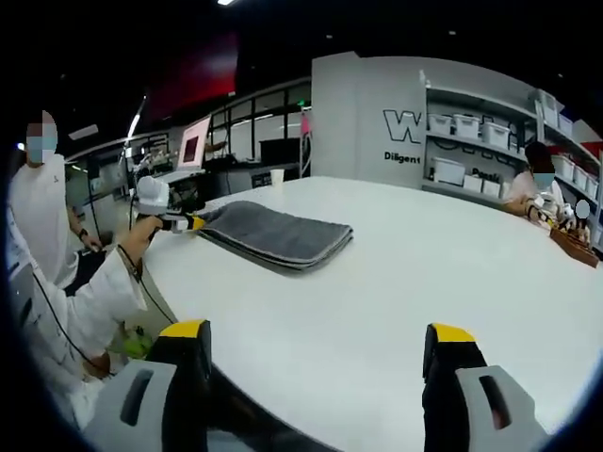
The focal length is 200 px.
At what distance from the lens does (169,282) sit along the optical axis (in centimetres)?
26.9

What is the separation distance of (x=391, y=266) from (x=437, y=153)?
2.637 meters

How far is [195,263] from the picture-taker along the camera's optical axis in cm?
32.9

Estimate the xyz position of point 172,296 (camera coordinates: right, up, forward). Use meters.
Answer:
(-0.212, -0.094, 0.239)

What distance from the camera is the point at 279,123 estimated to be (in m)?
3.817

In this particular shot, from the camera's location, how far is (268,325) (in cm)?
21.2

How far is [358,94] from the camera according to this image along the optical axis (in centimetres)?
232.2

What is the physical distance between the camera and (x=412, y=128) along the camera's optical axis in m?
2.201

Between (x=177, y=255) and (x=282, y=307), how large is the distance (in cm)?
27.4

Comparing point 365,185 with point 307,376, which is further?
point 365,185

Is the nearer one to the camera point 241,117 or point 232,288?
point 232,288

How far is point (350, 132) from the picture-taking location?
2602 mm

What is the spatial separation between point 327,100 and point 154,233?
303.1cm

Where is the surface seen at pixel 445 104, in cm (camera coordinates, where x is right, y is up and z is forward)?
(175.4, 172.2, 175.6)

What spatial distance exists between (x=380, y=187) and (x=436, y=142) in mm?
1920

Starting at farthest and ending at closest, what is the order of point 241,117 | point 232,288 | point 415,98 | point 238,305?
point 241,117 > point 415,98 > point 232,288 > point 238,305

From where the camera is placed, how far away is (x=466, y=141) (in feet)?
4.640

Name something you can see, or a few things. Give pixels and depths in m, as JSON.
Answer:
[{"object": "tabletop", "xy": [396, 283], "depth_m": 0.281}, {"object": "towel", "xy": [278, 234], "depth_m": 0.384}]
